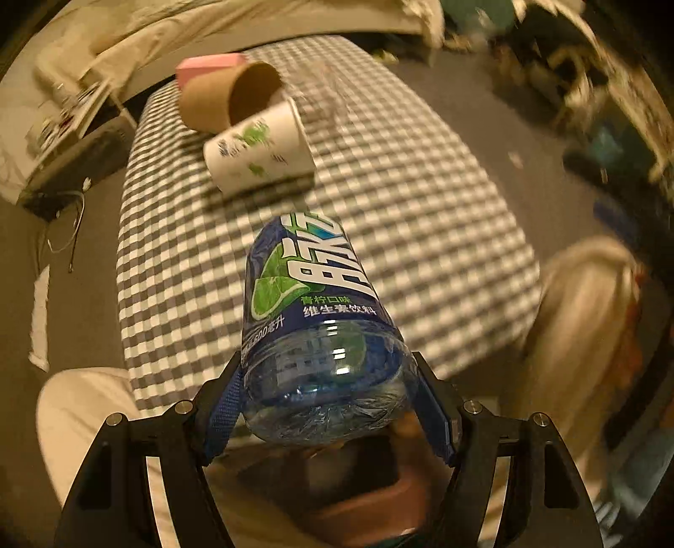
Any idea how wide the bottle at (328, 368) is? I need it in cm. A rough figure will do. roughly 6 cm
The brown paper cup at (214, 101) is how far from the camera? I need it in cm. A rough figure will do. roughly 17 cm
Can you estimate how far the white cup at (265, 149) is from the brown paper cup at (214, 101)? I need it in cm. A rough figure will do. roughly 9 cm
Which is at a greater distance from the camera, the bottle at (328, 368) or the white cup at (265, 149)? the white cup
